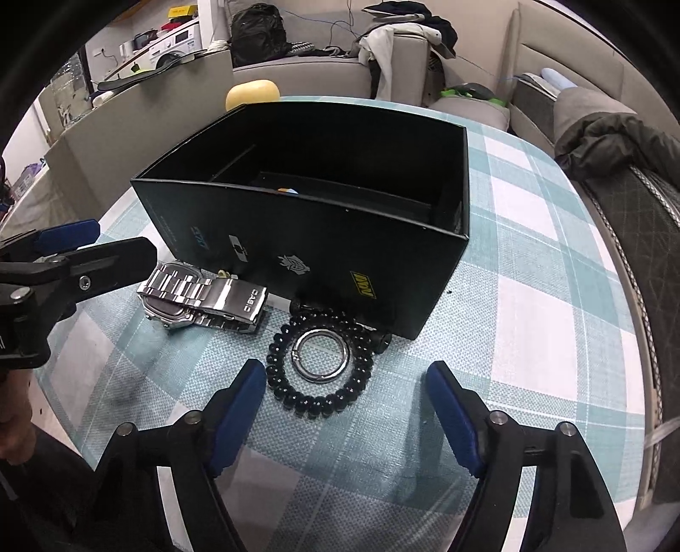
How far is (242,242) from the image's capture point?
114 millimetres

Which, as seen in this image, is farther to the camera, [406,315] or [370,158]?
[370,158]

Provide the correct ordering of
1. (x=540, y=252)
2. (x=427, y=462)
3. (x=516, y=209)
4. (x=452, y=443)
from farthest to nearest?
1. (x=516, y=209)
2. (x=540, y=252)
3. (x=427, y=462)
4. (x=452, y=443)

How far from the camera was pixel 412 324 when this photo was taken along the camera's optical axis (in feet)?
0.40

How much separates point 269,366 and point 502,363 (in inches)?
4.86

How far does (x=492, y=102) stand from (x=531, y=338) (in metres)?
1.59

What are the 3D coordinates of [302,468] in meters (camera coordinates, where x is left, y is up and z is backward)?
(0.021, -0.077, -0.096)

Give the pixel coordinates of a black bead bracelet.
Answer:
(321,365)

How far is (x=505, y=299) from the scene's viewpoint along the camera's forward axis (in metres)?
0.15

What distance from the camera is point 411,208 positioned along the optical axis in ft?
0.61

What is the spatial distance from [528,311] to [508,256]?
47mm

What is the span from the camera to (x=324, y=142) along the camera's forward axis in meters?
0.18

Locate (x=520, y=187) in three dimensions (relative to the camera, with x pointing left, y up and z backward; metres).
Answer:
(-0.194, 0.121, -0.230)

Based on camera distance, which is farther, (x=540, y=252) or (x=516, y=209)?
(x=516, y=209)

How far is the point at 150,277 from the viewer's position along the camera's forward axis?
124mm

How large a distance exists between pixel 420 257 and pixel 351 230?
0.03 meters

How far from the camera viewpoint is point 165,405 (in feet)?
0.35

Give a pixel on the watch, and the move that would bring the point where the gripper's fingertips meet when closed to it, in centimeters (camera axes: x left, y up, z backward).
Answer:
(204, 302), offset (7.4, 3.3, 1.1)

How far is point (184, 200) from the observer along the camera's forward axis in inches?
4.02
